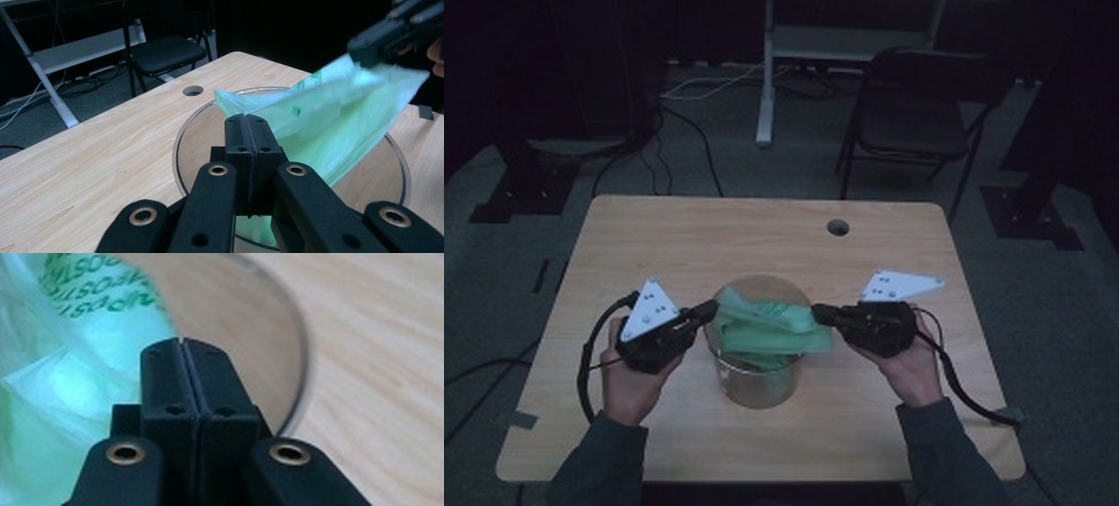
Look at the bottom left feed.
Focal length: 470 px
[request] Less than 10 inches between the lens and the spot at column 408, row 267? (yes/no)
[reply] no
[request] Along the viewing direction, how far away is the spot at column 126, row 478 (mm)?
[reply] 66 millimetres
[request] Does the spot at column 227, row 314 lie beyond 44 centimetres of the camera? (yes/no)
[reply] no
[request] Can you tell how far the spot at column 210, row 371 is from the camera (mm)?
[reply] 99 millimetres
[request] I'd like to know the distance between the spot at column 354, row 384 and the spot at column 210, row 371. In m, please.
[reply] 0.306 metres
